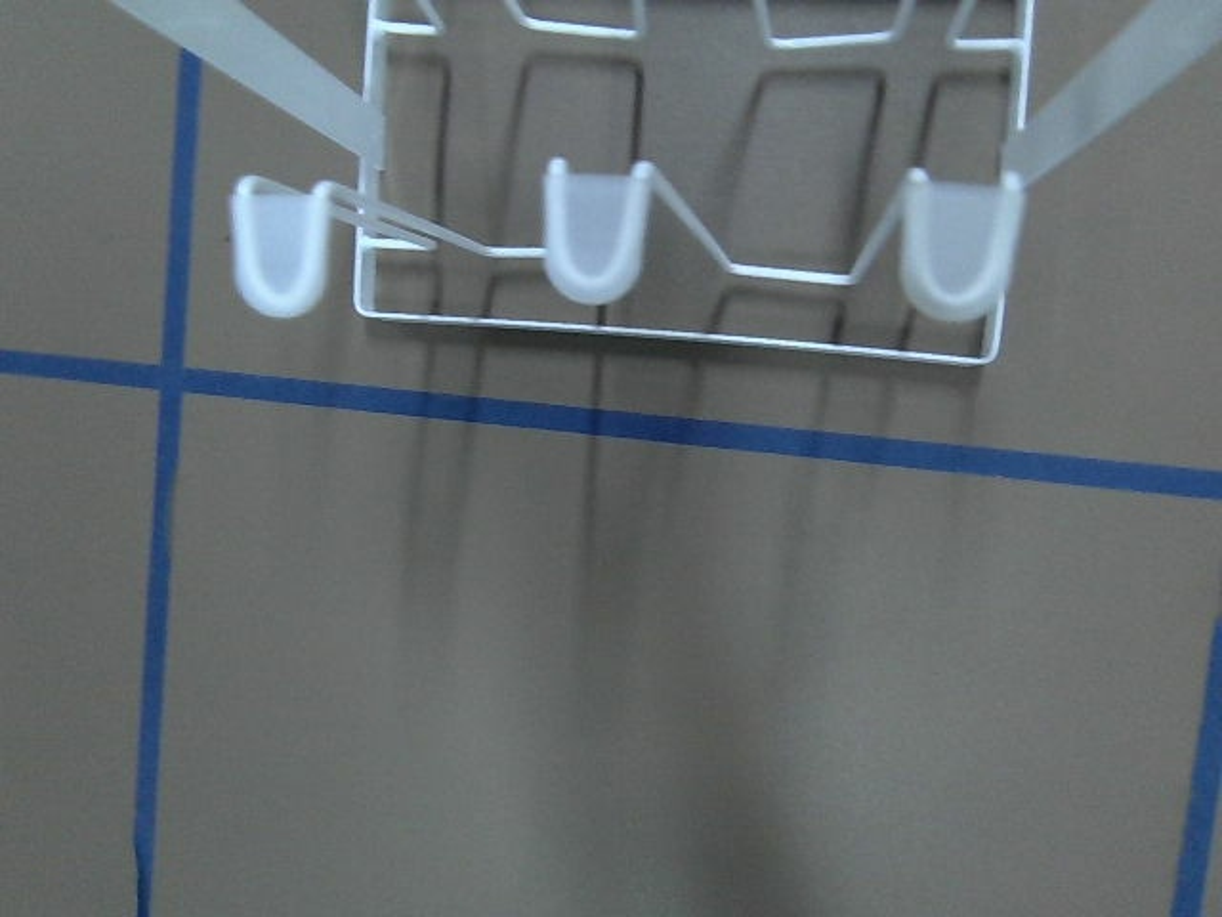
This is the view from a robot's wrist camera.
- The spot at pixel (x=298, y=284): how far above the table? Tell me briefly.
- Its height is 159 millimeters.
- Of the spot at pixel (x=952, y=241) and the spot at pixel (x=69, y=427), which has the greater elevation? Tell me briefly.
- It's the spot at pixel (x=952, y=241).
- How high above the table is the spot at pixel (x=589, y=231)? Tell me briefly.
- Its height is 158 millimeters.
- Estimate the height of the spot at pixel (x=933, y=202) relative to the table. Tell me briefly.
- It's 157 millimeters up.
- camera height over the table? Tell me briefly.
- The camera is at 326 millimeters.
